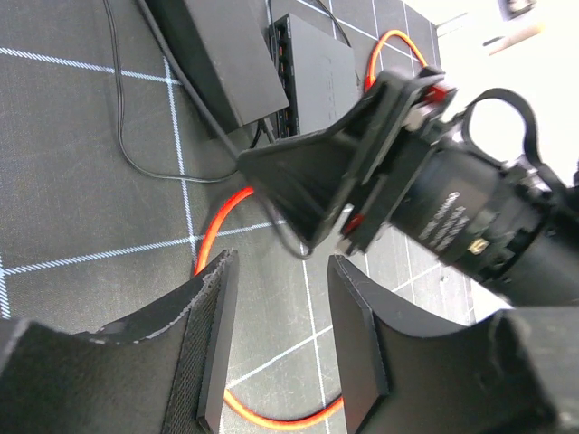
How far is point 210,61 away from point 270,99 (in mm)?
52

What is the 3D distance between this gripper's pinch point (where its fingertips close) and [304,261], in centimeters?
17.4

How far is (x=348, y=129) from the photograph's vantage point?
0.169 metres

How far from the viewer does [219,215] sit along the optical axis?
252mm

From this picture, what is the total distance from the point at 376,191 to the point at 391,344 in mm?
120

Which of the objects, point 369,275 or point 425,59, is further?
point 425,59

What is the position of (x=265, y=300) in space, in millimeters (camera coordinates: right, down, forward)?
(-20, 65, 284)

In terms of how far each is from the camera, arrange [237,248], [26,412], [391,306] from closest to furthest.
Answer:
[26,412]
[391,306]
[237,248]

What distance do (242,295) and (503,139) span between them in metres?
0.587

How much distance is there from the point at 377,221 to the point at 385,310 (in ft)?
0.309

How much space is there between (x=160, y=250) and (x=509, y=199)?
0.194m

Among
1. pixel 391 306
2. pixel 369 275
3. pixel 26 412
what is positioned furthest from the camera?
pixel 369 275

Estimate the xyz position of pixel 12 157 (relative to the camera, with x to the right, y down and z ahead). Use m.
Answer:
(-0.137, -0.030, 0.172)

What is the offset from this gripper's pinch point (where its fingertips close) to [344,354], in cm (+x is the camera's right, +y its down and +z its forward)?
(2.0, 2.4, -3.8)

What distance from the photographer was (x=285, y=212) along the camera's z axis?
0.209 meters

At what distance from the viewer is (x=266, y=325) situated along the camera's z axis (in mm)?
281

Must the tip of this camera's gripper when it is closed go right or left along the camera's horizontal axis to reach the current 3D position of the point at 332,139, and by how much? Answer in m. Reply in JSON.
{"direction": "right", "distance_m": 0.024}

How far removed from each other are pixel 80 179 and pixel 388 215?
0.544ft

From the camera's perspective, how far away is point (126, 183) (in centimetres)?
21.2

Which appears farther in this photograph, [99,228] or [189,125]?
[189,125]

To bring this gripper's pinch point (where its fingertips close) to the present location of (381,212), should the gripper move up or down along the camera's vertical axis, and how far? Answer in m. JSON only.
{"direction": "up", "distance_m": 0.021}

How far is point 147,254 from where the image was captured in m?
0.217

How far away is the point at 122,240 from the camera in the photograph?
0.207 m

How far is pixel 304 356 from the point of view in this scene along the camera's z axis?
310 millimetres

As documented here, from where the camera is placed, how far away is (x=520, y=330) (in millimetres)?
34

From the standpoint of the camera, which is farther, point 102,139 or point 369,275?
point 369,275

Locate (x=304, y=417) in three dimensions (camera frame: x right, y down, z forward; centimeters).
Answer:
(1.2, 17.0, 30.2)
